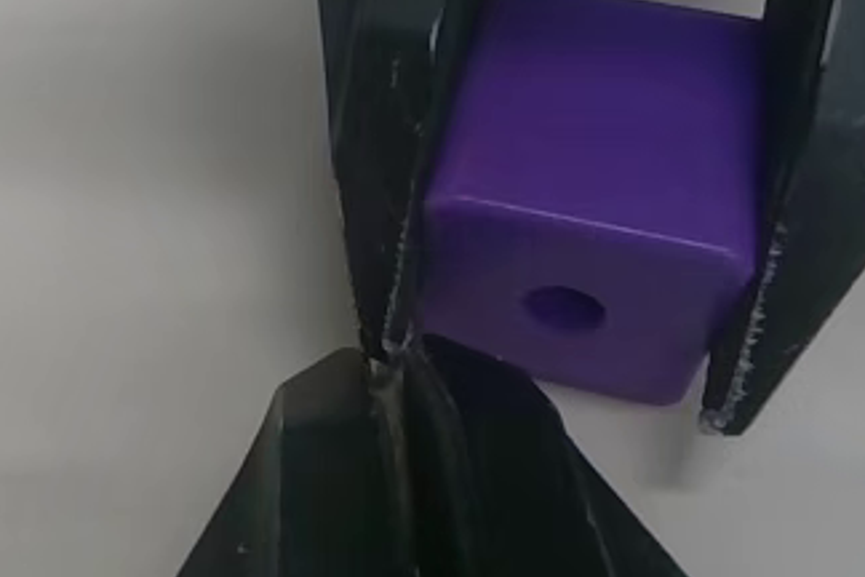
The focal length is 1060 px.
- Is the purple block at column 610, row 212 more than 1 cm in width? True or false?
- True.
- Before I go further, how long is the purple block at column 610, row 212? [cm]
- ~3.9 cm.
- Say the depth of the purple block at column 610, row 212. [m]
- ~0.089 m.
